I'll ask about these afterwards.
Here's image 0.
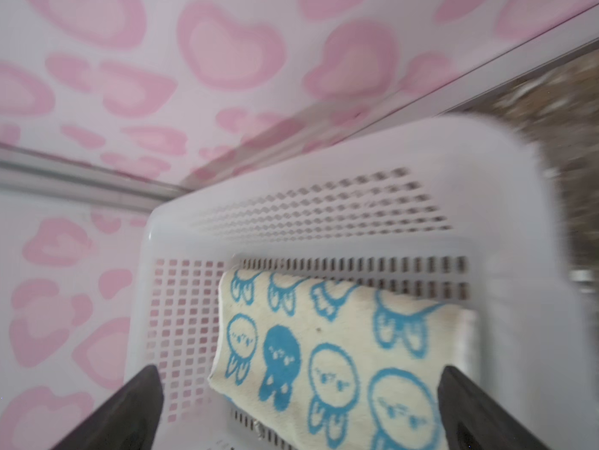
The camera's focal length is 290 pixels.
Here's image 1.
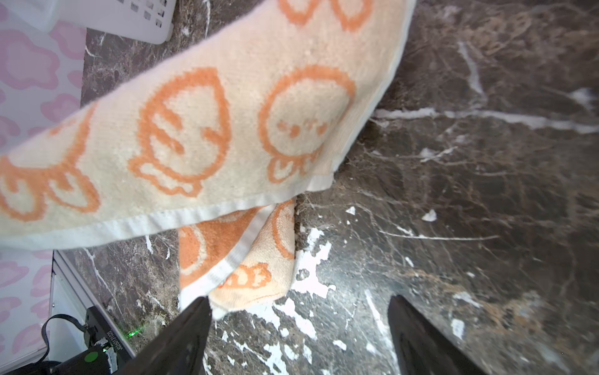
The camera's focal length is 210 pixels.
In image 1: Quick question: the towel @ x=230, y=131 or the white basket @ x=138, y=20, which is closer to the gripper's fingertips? towel
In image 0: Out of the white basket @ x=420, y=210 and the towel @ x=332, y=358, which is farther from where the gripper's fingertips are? towel
